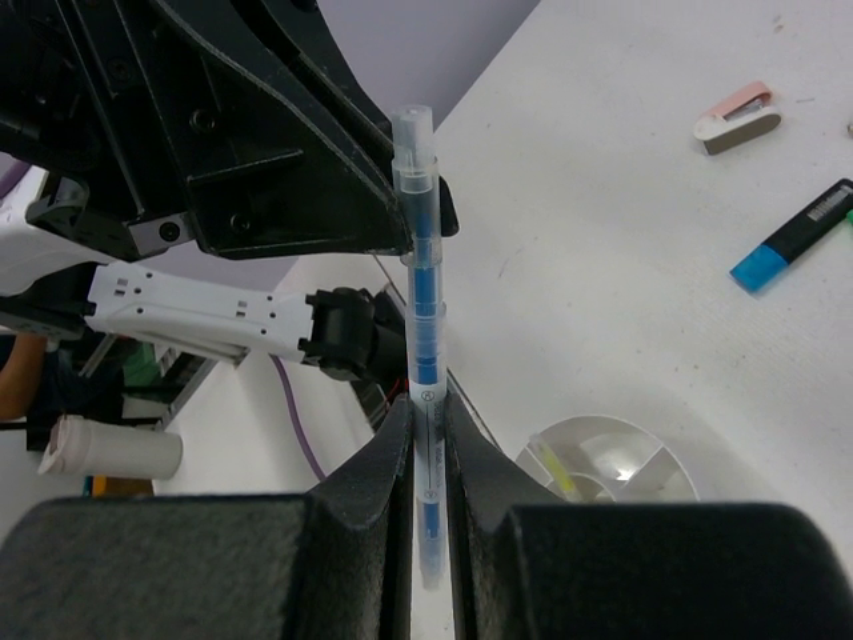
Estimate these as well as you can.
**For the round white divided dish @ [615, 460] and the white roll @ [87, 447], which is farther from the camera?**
The white roll

